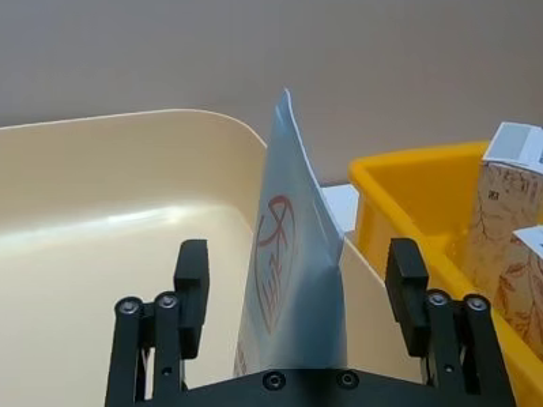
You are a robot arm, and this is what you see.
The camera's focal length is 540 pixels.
<question>Estimate the real-world distance between the cream bin at [93, 136] and the pale-blue squeeze tube at [294, 204].</question>
<answer>233 mm.</answer>
<question>Does point [42, 150] or the pale-blue squeeze tube at [294, 204] sit farther from the camera?</question>
<answer>Point [42, 150].</answer>
<question>At what distance from the camera does point [184, 159] appear?</question>
<answer>383 mm.</answer>
<question>So how far is point [22, 266] from point [276, 87]?</question>
<answer>208 mm.</answer>
<question>How far back from the lens is the cream bin at [93, 136]?</question>
<answer>353 mm.</answer>
<question>Looking at this photo, what's the depth of point [22, 266]?</question>
<answer>344 mm.</answer>
<question>Looking at this photo, what's the depth of point [180, 287]?</question>
<answer>173 mm.</answer>
<question>From where this photo was taken, how far away is point [276, 87]?</question>
<answer>386 mm.</answer>
